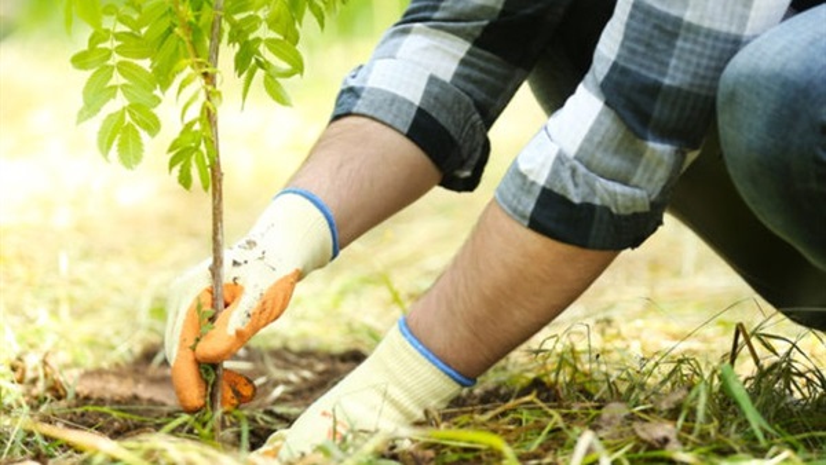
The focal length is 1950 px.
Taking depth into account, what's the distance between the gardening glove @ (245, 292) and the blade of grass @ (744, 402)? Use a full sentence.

The Euclidean distance from the gardening glove @ (245, 292) to the blade of grass @ (744, 402) measures 0.42 m.

